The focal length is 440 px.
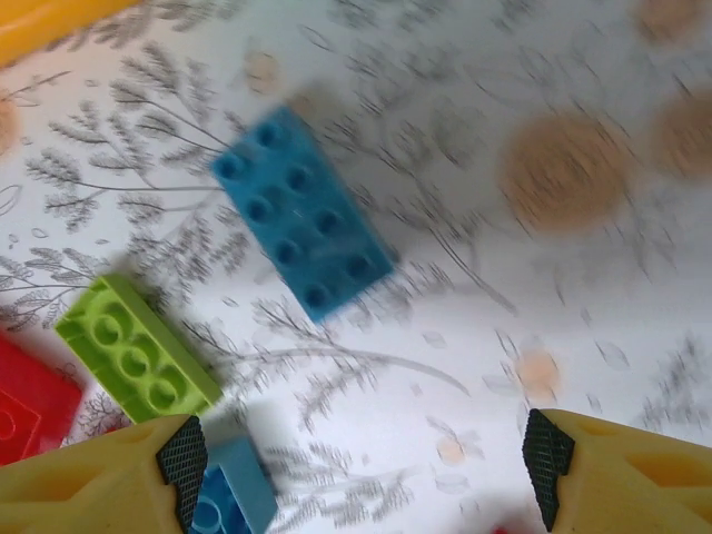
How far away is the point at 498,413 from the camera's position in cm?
15.1

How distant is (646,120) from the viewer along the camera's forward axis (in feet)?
0.432

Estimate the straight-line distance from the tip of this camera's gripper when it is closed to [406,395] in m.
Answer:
0.066

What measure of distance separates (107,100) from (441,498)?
195 mm

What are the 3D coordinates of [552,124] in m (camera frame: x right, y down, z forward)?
(0.061, -0.045, 0.137)

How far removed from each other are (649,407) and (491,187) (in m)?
0.089

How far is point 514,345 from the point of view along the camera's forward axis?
14.7cm

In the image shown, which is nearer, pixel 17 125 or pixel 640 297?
pixel 640 297

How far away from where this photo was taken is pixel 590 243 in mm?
139

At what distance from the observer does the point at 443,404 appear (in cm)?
15.4

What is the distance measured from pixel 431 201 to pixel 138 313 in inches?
4.45

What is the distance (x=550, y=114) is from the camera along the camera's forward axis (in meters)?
0.137

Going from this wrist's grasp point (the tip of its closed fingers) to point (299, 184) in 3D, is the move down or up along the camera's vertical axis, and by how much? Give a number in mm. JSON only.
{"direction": "up", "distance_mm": 61}

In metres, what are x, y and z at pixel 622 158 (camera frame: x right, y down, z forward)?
(0.082, -0.034, 0.134)

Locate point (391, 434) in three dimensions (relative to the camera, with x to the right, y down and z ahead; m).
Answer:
(0.012, 0.062, 0.159)

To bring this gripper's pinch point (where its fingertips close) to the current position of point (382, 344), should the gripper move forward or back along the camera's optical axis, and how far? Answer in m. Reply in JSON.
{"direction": "forward", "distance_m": 0.062}

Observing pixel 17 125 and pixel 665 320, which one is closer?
pixel 665 320

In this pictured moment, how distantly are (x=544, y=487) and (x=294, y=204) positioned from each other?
9.8 cm

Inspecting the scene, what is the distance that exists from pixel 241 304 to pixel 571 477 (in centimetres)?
12.2

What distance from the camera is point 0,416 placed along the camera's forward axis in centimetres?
16.6

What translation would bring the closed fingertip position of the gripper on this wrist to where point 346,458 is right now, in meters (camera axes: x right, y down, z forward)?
(-0.006, 0.037, 0.070)

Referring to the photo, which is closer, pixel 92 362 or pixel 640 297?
pixel 640 297

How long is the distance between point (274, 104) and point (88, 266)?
0.329 feet

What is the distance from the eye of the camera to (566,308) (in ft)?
0.468

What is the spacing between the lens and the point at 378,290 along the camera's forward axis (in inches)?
6.04
